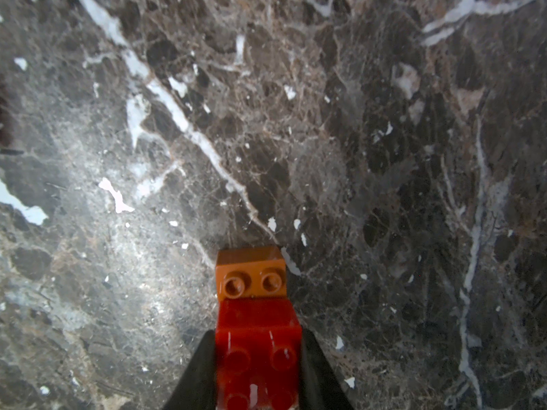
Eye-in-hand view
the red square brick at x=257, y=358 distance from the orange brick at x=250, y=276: 0.030 m.
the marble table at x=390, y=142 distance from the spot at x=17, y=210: 0.184 m.
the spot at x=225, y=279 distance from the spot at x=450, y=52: 0.149 m.
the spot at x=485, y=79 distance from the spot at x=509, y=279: 0.113 m.
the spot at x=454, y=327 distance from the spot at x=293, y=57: 0.177 m.
